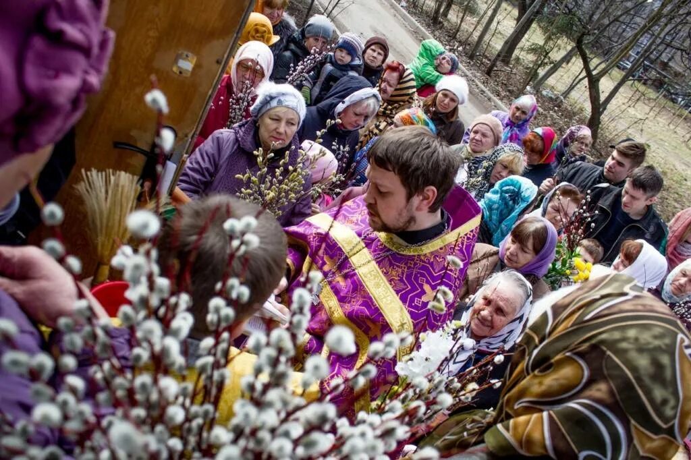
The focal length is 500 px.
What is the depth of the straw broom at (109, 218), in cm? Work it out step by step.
Opposite edges: (83, 169), (104, 281)
Actual size ≈ 34.0 cm
Size in pixels = sqrt((104 - 83)^2 + (281 - 169)^2) = 114 px
Distance from the camera = focal length * actual size / size in pixels = 500 * 34.0 / 114 = 149.1 cm
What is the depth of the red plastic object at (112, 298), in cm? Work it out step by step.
Opposite edges: (91, 289), (127, 289)
Actual size ≈ 10.2 cm
Size in pixels = 127 - 91 = 36 px
Distance from the camera = focal length * actual size / size in pixels = 500 * 10.2 / 36 = 141.7 cm
